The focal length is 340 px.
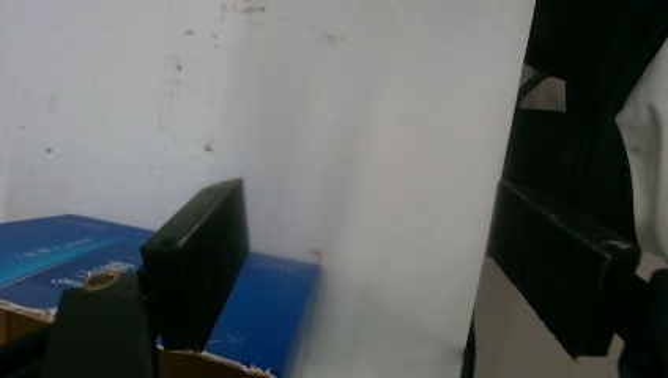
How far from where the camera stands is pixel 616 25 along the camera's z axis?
0.371 meters

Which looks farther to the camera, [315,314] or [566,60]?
[566,60]

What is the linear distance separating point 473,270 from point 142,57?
34.8cm

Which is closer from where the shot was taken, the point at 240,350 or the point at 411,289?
the point at 240,350

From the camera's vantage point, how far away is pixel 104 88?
30.8 cm

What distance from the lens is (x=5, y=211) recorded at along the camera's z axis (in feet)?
1.061

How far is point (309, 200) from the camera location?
0.302 m

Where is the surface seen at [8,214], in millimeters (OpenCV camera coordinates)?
(-310, 24, 323)

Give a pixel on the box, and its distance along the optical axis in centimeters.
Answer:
(268, 307), 20.9 centimeters

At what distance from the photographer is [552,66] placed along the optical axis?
45.6 cm

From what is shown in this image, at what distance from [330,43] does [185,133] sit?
150mm

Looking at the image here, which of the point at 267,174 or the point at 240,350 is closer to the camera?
the point at 240,350

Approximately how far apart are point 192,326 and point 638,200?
1.558 ft

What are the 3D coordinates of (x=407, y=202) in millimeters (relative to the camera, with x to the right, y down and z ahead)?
(63, 11, 296)

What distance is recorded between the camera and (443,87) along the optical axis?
28.7 cm

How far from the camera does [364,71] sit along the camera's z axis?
291mm

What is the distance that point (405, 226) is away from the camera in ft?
0.976

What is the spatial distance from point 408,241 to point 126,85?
0.288 meters
